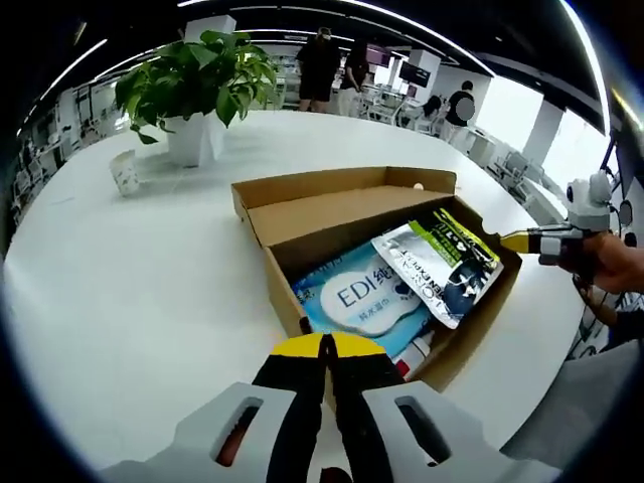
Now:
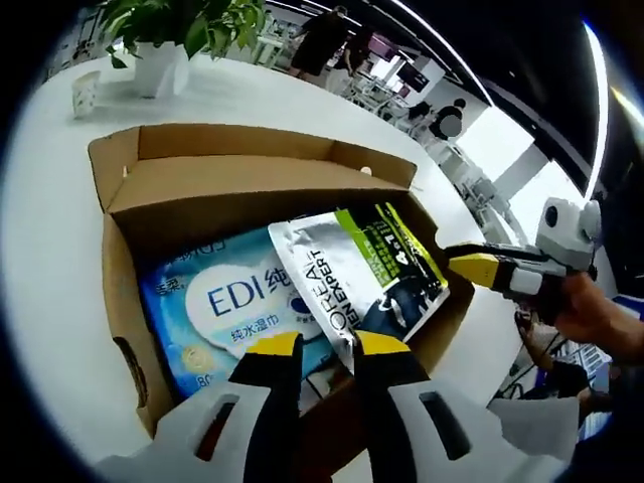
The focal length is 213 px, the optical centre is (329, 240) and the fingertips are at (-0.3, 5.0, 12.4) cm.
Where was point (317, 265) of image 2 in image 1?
[407, 259]
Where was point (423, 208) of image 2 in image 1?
[467, 206]
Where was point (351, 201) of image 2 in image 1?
[416, 213]
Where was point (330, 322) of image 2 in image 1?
[424, 294]
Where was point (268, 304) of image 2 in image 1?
[380, 292]
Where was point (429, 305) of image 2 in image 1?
[488, 276]
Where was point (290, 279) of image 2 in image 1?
[393, 272]
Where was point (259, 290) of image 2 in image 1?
[372, 284]
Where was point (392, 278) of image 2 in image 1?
[457, 261]
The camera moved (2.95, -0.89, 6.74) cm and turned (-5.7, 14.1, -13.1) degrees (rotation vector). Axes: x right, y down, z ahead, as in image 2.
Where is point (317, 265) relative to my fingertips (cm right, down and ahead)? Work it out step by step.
Same point in image 1: (407, 259)
Lens distortion: too large to triangulate
Estimated depth ≈ 14.2 cm
Right of the camera = (x - centre x) · depth / focal length = (317 - 329) · 14.2 / 213 = -0.8 cm
Down from the camera = (y - centre y) · depth / focal length = (265 - 240) · 14.2 / 213 = 1.7 cm
Offset = (right, down, depth) - fingertips = (-0.8, 1.7, 14.2) - (-0.3, 5.0, 12.4) = (-0.5, -3.3, 1.8) cm
Between the fingers? no
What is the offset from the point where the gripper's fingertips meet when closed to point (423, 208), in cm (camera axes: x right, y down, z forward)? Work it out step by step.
Same point in image 1: (467, 206)
Lens distortion: too large to triangulate
Estimated depth ≈ 23.9 cm
Right of the camera ≈ 11.3 cm
Down from the camera ≈ -3.8 cm
Offset = (right, down, depth) - fingertips = (11.3, -3.8, 23.9) - (-0.3, 5.0, 12.4) = (11.6, -8.8, 11.5) cm
Between the fingers? no
